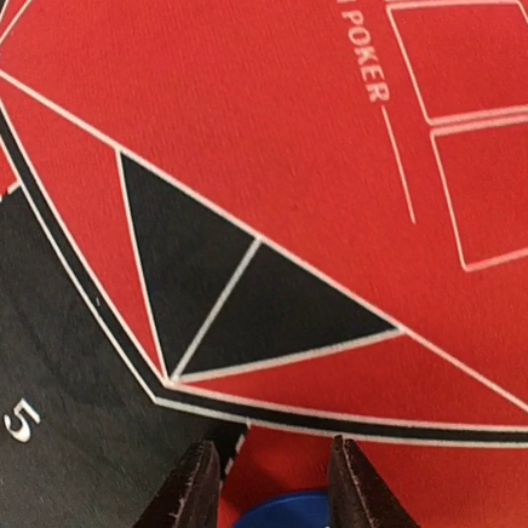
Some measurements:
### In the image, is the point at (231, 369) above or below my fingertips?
above

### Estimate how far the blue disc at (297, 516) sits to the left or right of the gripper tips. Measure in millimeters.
right by 7

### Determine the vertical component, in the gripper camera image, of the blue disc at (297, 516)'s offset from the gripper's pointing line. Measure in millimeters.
down by 15

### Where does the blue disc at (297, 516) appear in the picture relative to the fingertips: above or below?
below

